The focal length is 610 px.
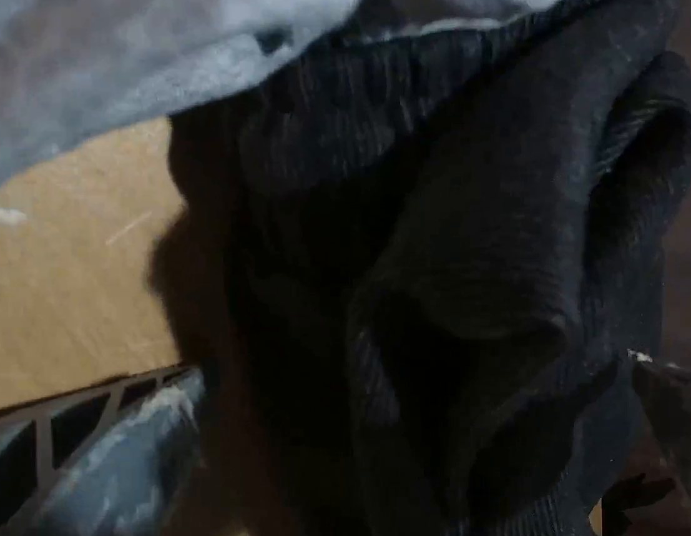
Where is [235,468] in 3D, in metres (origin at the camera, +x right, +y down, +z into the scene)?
(-0.025, 0.044, 0.139)

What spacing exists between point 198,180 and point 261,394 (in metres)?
0.051

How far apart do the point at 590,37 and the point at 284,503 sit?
128 millimetres

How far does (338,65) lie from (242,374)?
0.243 feet

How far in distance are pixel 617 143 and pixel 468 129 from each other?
3.0 centimetres

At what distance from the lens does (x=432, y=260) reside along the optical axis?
0.078 meters

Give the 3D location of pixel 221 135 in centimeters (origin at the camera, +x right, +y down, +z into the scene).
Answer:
(-2.6, -2.6, 12.4)

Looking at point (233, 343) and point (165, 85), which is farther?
point (233, 343)

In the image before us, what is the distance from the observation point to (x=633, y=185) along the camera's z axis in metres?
0.100

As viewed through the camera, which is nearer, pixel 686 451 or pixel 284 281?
pixel 686 451

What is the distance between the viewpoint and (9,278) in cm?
9.3

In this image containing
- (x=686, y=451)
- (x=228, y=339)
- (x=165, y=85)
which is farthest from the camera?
(x=228, y=339)

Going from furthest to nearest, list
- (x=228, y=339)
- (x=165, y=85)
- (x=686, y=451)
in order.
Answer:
1. (x=228, y=339)
2. (x=686, y=451)
3. (x=165, y=85)

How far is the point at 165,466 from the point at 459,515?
0.053 m

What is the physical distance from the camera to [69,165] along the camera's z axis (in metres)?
0.099

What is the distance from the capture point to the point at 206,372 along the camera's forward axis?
0.122m

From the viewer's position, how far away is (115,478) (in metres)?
0.089

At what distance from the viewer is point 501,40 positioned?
0.100 m

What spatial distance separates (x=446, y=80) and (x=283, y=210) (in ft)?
0.117

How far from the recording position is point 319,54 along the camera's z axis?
91 millimetres

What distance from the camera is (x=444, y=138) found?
9.6cm

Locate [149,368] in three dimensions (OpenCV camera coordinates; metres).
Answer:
(-0.036, 0.019, 0.116)

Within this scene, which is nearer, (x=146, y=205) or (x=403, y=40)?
(x=403, y=40)
